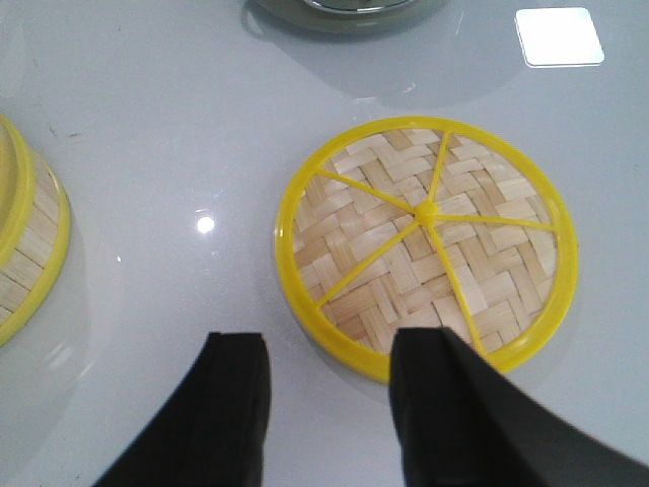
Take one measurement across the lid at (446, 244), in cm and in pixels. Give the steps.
Real size ≈ 22.0 cm
Edge pixels: (276, 259), (574, 234)
Apparent size = √((574 - 276)² + (259 - 234)²) = 299 px
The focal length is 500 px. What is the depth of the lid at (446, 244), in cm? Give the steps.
Distance = focal length × real size / apparent size = 500 × 22.0 / 299 = 36.8 cm
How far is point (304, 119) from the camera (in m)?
0.456
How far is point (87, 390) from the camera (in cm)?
34.6
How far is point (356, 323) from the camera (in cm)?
33.8
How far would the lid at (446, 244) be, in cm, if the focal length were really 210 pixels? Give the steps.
Distance = focal length × real size / apparent size = 210 × 22.0 / 299 = 15.5 cm
